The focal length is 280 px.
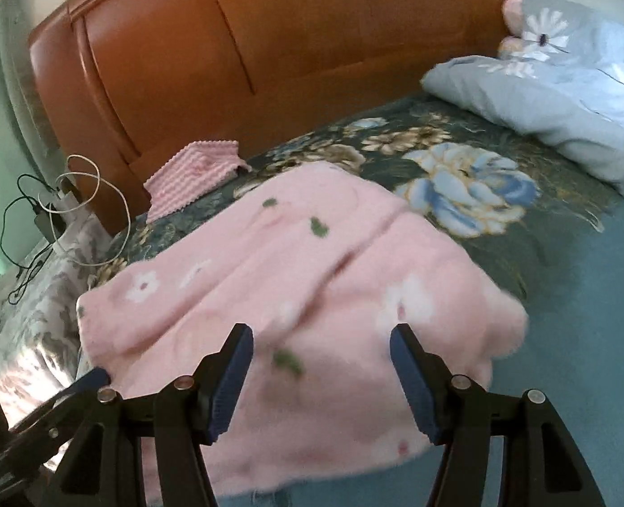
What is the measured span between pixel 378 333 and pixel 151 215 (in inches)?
19.06

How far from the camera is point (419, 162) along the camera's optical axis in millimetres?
344

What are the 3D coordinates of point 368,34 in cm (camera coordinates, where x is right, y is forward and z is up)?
(11.9, 45.5, 48.3)

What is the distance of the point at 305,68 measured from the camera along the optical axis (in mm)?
467

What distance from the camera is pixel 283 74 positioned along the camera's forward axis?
1.512 feet

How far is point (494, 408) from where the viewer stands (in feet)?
0.196

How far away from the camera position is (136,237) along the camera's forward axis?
414 mm

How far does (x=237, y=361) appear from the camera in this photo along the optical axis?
93 mm

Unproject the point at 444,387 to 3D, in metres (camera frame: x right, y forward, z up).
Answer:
(0.040, 0.069, -0.040)

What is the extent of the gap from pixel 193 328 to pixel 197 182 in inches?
14.04

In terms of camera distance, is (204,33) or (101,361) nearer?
(101,361)

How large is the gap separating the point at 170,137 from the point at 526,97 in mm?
643

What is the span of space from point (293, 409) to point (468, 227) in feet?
0.759

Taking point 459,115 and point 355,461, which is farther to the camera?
point 459,115

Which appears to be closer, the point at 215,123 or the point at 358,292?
the point at 358,292

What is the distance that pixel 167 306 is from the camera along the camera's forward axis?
0.170 metres

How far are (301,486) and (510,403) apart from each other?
134 millimetres

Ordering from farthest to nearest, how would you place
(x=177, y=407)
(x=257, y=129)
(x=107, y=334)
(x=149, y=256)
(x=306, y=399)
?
1. (x=257, y=129)
2. (x=149, y=256)
3. (x=107, y=334)
4. (x=306, y=399)
5. (x=177, y=407)

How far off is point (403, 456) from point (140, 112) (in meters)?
0.601

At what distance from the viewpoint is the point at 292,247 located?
0.531 feet

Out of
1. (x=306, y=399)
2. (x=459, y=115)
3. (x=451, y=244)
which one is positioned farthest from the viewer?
(x=459, y=115)

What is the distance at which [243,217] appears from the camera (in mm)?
216

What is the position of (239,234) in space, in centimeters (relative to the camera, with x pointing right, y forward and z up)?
(-5.4, 20.2, 1.4)
